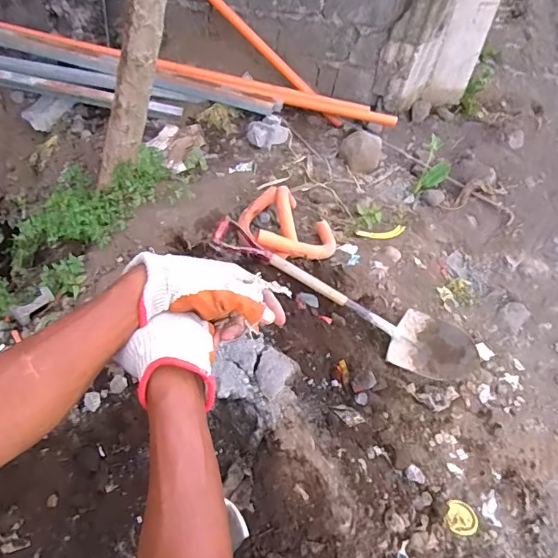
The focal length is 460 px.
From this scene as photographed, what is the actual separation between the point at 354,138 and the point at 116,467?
198.2cm

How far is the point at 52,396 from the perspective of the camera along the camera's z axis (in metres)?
0.358

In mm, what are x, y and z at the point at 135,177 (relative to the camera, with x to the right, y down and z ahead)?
(-565, -393, 1793)

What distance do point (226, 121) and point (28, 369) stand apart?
2.312 metres

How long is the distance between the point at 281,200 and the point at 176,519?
5.292 ft

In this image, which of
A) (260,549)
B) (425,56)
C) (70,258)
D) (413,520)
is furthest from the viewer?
(425,56)

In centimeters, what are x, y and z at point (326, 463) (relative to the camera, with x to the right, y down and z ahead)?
(12.9, 50.2, 121.2)

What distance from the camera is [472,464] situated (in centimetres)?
148.1

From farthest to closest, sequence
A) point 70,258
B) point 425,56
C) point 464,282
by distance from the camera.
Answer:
point 425,56 → point 464,282 → point 70,258

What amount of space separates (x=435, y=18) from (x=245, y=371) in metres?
2.117

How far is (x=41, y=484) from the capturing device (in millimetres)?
1186

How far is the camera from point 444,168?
2307 mm

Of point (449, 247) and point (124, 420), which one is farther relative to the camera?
point (449, 247)

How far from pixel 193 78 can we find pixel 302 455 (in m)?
2.090

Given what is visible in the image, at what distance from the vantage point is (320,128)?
2.689 meters

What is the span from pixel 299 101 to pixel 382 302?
1.398m

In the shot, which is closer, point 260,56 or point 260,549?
point 260,549

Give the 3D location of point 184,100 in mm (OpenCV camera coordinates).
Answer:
(-518, -955, 2529)

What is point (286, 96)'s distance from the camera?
2622 millimetres

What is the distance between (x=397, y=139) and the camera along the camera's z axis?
2.733 m

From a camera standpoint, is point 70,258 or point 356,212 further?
point 356,212

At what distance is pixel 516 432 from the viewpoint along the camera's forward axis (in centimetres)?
160.8

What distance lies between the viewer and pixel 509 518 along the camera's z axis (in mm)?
1377
